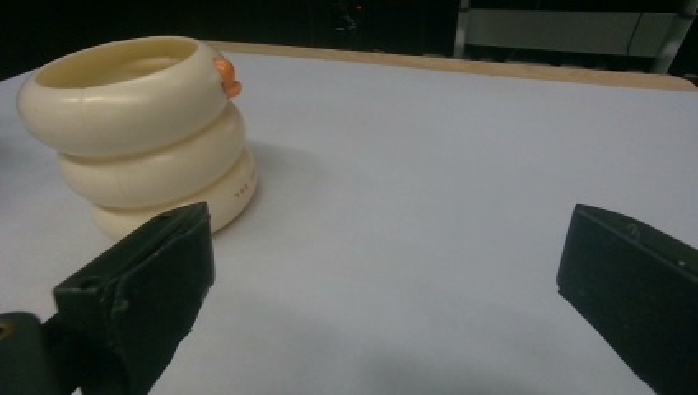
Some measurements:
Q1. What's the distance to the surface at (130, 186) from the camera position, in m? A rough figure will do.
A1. 0.18 metres.

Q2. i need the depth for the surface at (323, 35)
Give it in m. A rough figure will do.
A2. 1.68 metres.

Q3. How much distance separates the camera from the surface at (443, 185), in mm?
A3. 244 millimetres.

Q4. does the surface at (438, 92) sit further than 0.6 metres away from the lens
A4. No.

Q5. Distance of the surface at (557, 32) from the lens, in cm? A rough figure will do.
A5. 150 centimetres.

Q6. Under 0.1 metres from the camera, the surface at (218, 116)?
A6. No.

